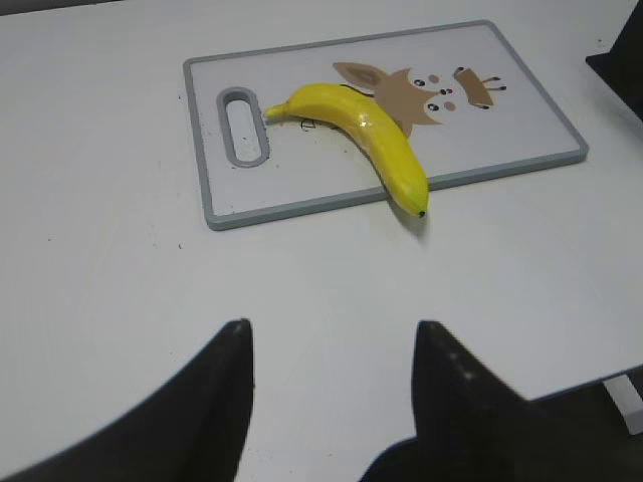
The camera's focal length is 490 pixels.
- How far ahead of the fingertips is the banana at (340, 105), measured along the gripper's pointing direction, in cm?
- The along-axis distance from the fingertips to the banana at (340, 105) works out to 37.6cm.
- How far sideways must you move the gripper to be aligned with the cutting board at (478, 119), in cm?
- The left-right offset of the cutting board at (478, 119) with respect to the end effector is 15.4cm right.
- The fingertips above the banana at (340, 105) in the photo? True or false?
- False.
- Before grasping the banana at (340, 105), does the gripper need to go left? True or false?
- false
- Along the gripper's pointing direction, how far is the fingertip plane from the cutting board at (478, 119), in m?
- Projected onto the approach axis, the distance from the fingertips to the cutting board at (478, 119) comes to 0.409m.
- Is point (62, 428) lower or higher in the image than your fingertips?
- In the image, point (62, 428) appears lower than the fingertips.
